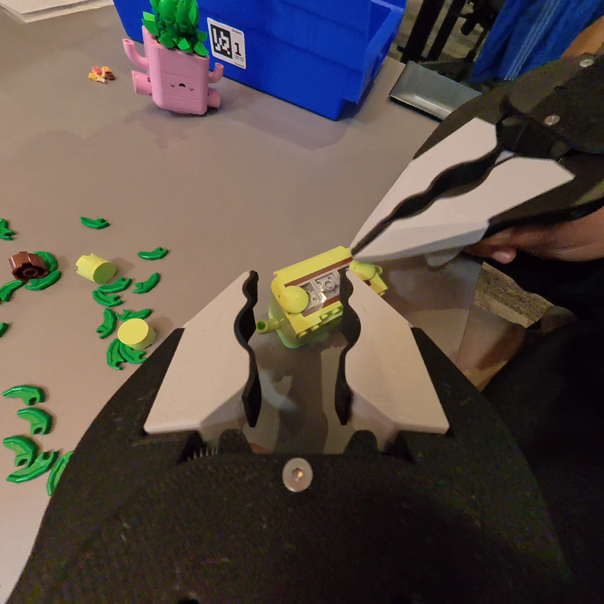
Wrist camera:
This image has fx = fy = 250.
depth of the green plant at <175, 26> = 0.197 m
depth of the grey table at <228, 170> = 0.232 m
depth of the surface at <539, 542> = 0.045 m
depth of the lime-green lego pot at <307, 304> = 0.140 m
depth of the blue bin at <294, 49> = 0.244 m
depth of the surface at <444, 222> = 0.126 m
